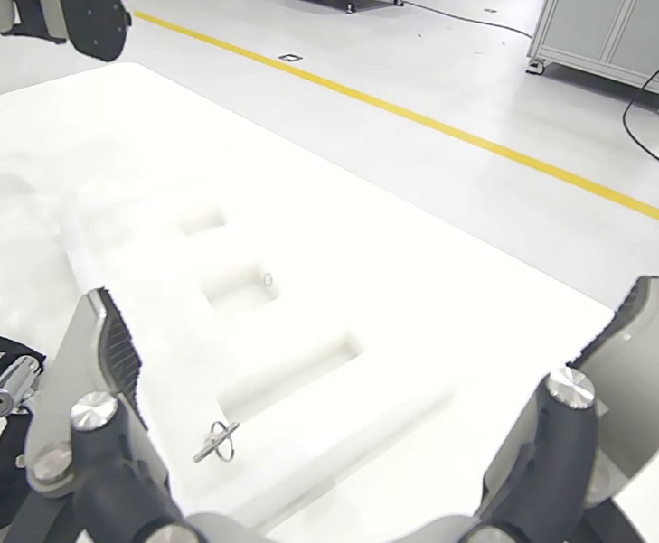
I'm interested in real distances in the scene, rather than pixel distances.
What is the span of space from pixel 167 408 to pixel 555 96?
9.187 feet

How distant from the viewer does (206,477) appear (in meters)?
0.230

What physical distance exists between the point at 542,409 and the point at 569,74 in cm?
330.5

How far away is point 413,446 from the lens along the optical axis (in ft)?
0.880

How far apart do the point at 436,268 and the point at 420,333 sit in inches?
3.59

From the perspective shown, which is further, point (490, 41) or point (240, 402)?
point (490, 41)

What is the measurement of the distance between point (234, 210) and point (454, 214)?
1.254m

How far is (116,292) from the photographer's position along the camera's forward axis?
308 millimetres

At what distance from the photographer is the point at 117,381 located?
0.097 meters

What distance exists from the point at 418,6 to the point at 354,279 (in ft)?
13.337

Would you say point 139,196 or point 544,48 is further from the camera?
point 544,48

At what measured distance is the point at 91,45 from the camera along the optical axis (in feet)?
0.844

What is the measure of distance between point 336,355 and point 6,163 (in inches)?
17.42

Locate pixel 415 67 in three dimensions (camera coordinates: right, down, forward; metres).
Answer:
(0.498, -1.239, 2.565)

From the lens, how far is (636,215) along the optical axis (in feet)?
5.205

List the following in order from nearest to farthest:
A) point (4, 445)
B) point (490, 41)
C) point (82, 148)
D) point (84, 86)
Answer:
1. point (4, 445)
2. point (82, 148)
3. point (84, 86)
4. point (490, 41)

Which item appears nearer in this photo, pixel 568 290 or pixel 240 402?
pixel 240 402

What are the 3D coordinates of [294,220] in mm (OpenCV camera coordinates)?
(-35, -44, 385)

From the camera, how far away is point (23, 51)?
2.495 metres

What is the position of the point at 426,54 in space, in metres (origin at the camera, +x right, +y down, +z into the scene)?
(0.603, -1.407, 2.733)

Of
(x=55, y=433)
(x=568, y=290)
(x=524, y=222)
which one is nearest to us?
(x=55, y=433)

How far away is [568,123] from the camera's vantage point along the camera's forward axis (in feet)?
7.042

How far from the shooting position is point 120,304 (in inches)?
11.88
